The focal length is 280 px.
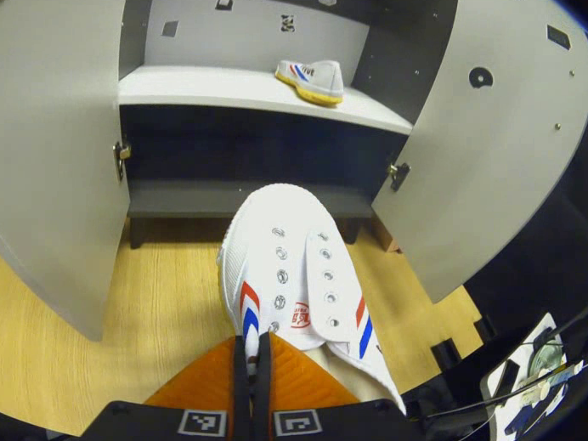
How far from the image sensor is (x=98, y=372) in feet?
0.77

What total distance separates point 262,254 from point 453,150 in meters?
0.34

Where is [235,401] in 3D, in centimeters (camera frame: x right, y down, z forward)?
(-1.6, 7.0, 7.2)

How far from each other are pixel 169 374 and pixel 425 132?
0.55 meters

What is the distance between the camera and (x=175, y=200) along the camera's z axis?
1.241 ft

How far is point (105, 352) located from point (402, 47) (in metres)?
0.79

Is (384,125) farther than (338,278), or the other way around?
(384,125)

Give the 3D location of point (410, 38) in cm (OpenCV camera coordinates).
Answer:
(25.5, -39.8, 38.7)

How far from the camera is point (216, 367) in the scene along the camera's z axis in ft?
0.32

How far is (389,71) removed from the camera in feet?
1.53

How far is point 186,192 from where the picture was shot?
39.5 centimetres

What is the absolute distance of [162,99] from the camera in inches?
10.30

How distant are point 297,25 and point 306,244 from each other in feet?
1.83

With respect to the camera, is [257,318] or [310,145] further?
[310,145]

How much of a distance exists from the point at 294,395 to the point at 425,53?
0.56m

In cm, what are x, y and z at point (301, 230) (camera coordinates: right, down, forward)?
(0.5, 0.8, 19.7)

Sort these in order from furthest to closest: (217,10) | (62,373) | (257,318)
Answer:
(217,10) → (62,373) → (257,318)

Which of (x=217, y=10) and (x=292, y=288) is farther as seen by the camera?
(x=217, y=10)

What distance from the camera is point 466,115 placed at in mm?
306

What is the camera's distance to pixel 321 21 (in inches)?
17.66

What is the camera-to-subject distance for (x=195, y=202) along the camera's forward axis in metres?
0.38

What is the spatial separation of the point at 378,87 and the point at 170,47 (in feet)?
1.49

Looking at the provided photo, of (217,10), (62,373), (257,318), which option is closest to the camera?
(257,318)
